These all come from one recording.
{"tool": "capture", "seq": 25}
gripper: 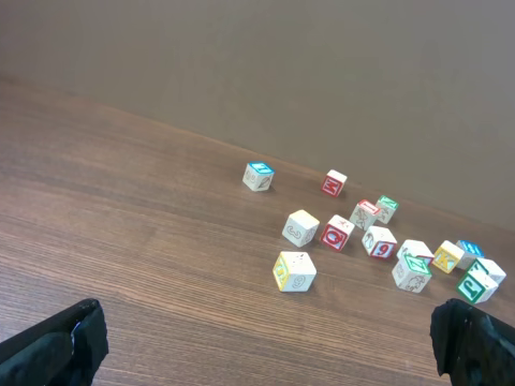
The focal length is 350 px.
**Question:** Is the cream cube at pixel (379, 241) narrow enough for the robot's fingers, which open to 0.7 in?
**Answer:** no

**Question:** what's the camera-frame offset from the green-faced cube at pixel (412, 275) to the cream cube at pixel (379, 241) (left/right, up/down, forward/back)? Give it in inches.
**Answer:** left by 1.1 / up by 1.3 / forward by 1.5

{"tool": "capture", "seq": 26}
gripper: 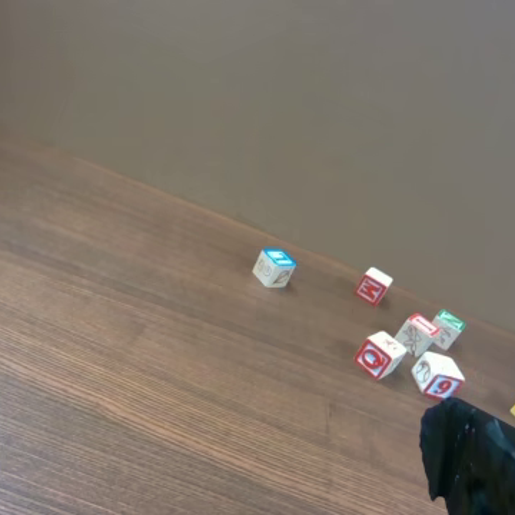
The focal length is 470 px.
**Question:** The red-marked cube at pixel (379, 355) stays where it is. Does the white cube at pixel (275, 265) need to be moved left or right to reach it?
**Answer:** right

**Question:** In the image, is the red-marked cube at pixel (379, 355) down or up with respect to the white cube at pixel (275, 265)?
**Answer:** down

